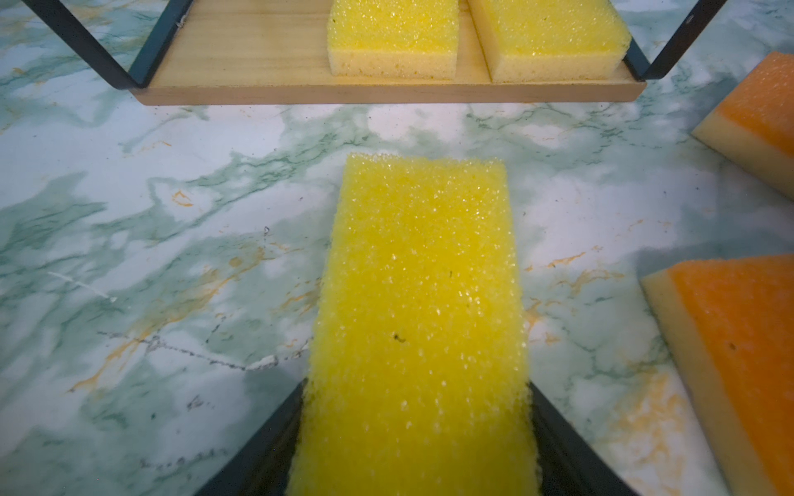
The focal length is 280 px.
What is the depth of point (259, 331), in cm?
10.9
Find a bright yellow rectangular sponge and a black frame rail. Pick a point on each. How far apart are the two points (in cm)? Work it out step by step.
Bright yellow rectangular sponge: pixel (390, 38), depth: about 14.2 cm
Black frame rail: pixel (635, 57), depth: about 16.5 cm
Difference across the image: about 14.3 cm
Depth difference = 16.5 - 14.2 = 2.3 cm
Total distance = sqrt(difference across the image^2 + depth difference^2) = sqrt(14.3^2 + 2.3^2) = 14.5 cm
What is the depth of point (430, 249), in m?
0.093
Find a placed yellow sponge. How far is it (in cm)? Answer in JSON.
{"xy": [544, 40], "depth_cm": 14.1}
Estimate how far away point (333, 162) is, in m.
0.145
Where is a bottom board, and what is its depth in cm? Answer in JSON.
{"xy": [246, 54], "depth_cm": 16.4}
